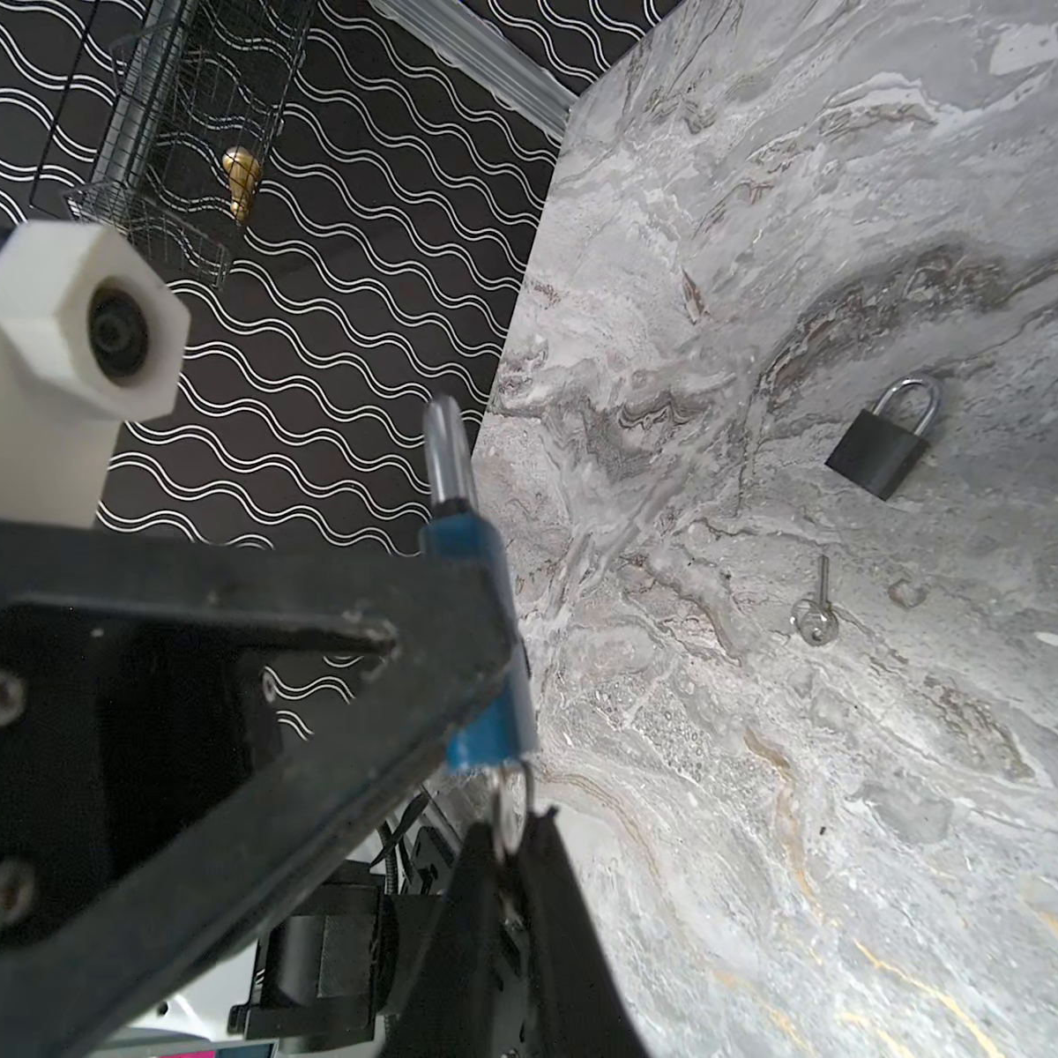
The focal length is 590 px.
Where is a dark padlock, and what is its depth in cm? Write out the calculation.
Position in the image: (878, 450)
Endpoints: (862, 410), (924, 452)
Span in the image = sqrt((924 - 862)**2 + (452 - 410)**2) = 75 px
Real span ~ 3.1 cm
Depth = focal length * real span / span in the image = 590 * 3.1 / 75 = 24.4 cm
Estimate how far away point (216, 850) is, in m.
0.07
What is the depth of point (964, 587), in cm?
22.7
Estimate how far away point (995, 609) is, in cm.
21.6
